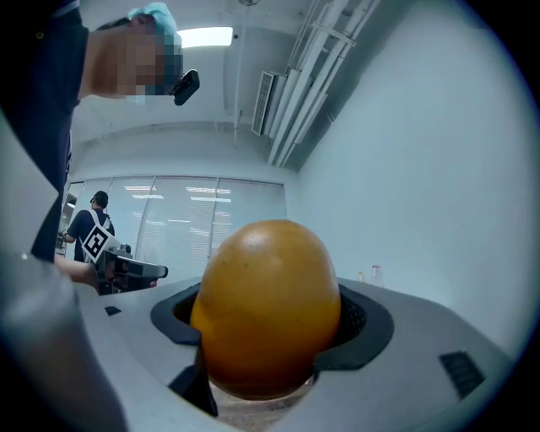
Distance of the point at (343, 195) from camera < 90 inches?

Yep

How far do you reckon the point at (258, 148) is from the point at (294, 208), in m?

1.410 metres

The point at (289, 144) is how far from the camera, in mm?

1851 millimetres

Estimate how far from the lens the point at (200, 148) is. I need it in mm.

2102 millimetres

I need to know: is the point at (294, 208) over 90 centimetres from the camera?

Yep

